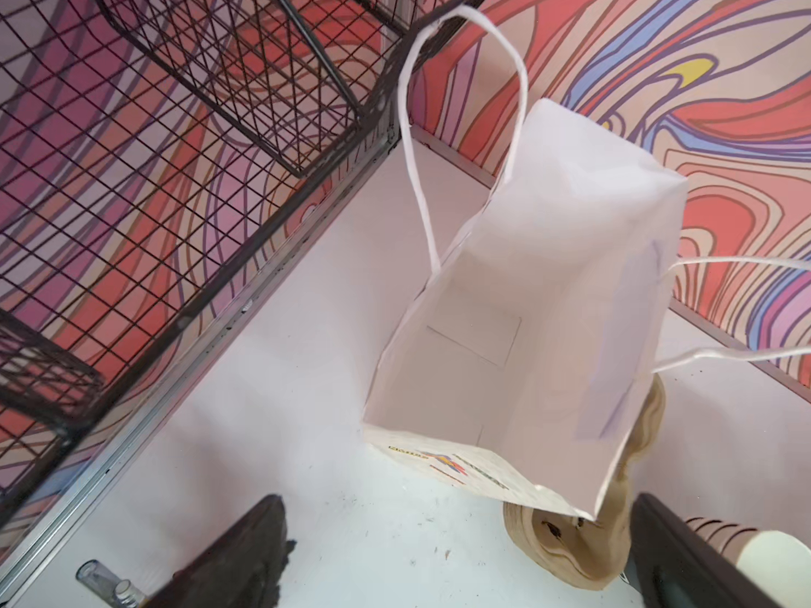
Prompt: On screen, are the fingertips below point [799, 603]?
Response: no

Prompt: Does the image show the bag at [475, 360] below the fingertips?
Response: no

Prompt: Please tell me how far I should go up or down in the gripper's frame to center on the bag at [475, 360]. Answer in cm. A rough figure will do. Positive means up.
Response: -17

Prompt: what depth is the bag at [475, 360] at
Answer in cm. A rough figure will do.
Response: 45

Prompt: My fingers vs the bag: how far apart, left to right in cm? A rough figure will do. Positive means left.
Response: -2

